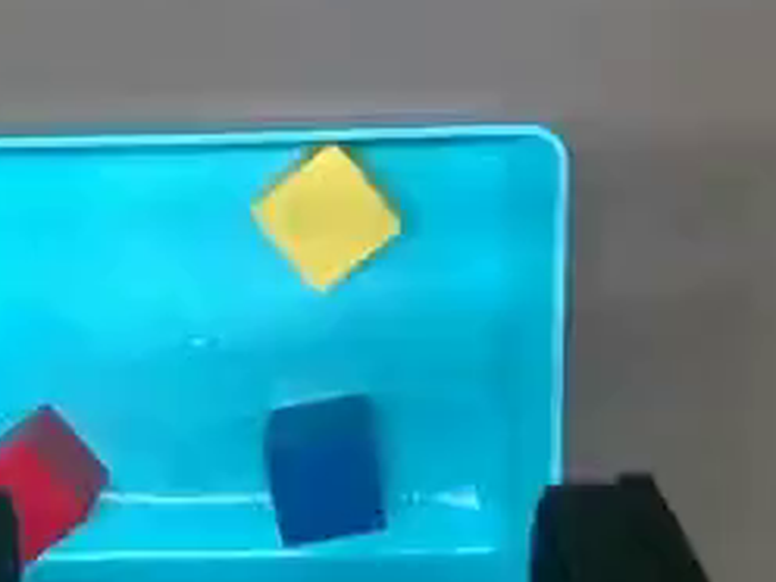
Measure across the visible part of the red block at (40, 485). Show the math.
Physical span ≈ 5.1 cm
Edge pixels: (1, 438), (73, 524)
Span in the image = √((73 − 1)² + (524 − 438)²) = 112 px
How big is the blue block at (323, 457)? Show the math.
Physical span ≈ 6.4 cm
Edge pixels: (314, 402), (337, 537)
Span in the image = √((337 − 314)² + (537 − 402)²) = 137 px
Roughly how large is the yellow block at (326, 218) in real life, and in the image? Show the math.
Physical span ≈ 4.9 cm
Edge pixels: (289, 172), (360, 260)
Span in the image = √((360 − 289)² + (260 − 172)²) = 113 px
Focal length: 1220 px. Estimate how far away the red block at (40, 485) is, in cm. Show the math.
Distance from the camera = focal length × physical span ÷ span in the image = 1220 × 5.1 ÷ 112 = 55.6 cm
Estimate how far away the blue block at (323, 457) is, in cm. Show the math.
Distance from the camera = focal length × physical span ÷ span in the image = 1220 × 6.4 ÷ 137 = 57.0 cm
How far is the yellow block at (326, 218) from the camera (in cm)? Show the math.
Distance from the camera = focal length × physical span ÷ span in the image = 1220 × 4.9 ÷ 113 = 52.9 cm
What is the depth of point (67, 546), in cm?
60.1
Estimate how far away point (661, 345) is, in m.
0.593
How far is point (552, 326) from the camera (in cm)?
49.0
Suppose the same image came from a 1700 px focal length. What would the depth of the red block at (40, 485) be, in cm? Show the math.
Distance from the camera = focal length × physical span ÷ span in the image = 1700 × 5.1 ÷ 112 = 77.4 cm
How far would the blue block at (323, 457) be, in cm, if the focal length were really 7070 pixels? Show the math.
Distance from the camera = focal length × physical span ÷ span in the image = 7070 × 6.4 ÷ 137 = 330.3 cm
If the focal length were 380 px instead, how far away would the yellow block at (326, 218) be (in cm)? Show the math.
Distance from the camera = focal length × physical span ÷ span in the image = 380 × 4.9 ÷ 113 = 16.5 cm
